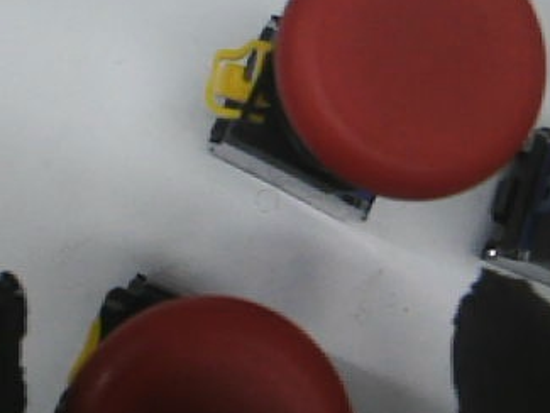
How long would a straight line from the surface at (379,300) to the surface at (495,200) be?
about 0.035 meters
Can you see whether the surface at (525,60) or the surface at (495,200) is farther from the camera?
the surface at (495,200)
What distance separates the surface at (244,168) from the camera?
about 0.180 meters
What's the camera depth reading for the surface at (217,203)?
about 0.184 meters
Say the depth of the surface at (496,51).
about 0.115 meters
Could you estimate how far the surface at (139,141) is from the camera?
about 0.182 meters
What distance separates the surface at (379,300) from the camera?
about 0.188 meters
